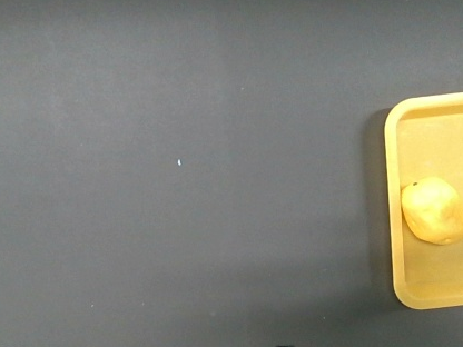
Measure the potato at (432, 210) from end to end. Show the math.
Real size ≈ 8.2 cm
Endpoints: (418, 182), (449, 242)
Apparent size = √((449 - 418)² + (242 - 182)²) = 68 px
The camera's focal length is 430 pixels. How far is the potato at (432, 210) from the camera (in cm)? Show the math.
Depth = focal length × real size / apparent size = 430 × 8.2 / 68 = 51.9 cm
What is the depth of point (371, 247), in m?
0.56
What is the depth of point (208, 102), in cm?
54.1
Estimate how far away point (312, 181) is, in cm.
55.2
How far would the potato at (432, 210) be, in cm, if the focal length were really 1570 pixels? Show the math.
Depth = focal length × real size / apparent size = 1570 × 8.2 / 68 = 189.3 cm
